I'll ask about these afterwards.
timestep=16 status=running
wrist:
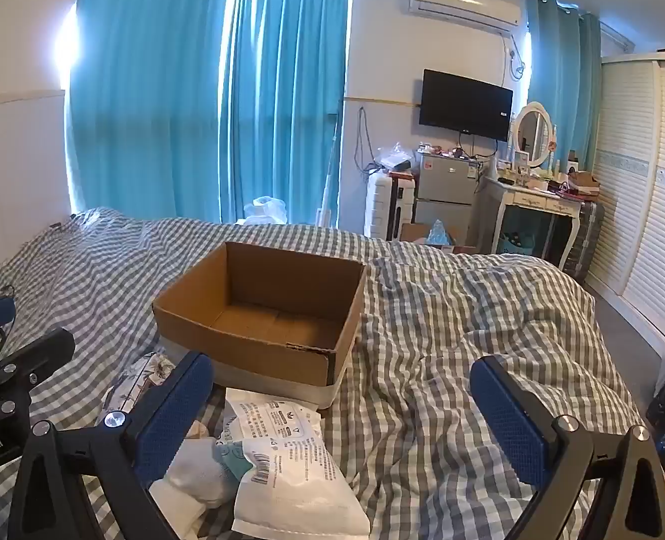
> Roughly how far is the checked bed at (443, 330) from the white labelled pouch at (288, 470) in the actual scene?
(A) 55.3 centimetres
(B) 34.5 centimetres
B
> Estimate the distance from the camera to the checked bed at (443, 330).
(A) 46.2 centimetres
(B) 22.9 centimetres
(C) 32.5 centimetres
A
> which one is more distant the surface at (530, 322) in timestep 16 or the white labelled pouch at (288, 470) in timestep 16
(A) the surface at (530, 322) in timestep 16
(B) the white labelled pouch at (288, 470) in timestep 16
A
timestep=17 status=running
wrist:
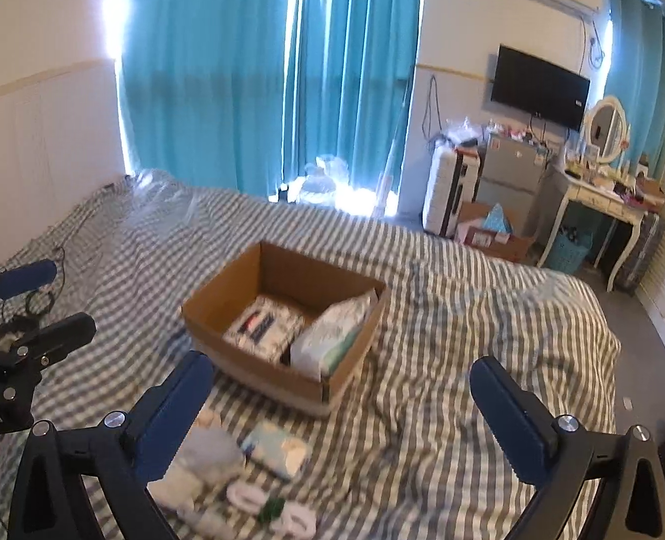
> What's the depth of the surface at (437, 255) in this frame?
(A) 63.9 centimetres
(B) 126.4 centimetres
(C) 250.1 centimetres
A
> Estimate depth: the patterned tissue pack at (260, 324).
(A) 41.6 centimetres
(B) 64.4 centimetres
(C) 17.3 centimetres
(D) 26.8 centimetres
A
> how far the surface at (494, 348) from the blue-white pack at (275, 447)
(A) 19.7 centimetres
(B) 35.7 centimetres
B
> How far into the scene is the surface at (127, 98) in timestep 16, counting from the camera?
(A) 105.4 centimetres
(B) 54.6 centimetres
A
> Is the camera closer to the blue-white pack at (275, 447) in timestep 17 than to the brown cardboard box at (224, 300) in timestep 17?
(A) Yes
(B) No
A
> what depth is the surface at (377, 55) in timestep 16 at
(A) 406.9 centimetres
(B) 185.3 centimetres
B
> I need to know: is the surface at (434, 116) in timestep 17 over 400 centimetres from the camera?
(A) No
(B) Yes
A
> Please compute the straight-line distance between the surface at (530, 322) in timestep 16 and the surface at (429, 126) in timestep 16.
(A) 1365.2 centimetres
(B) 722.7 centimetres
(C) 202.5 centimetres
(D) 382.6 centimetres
C
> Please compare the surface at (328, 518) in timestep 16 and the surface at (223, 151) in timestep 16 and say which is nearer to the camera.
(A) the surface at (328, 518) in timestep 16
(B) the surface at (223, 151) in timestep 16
A
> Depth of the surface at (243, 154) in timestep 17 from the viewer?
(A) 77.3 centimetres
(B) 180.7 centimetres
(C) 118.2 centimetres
B
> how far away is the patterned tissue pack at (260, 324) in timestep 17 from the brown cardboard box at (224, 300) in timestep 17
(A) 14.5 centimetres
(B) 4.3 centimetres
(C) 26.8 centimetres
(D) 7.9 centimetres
D
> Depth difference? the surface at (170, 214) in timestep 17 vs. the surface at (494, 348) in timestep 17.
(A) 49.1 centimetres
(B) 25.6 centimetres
B
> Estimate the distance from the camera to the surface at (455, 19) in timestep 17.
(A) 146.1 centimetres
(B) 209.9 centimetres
A
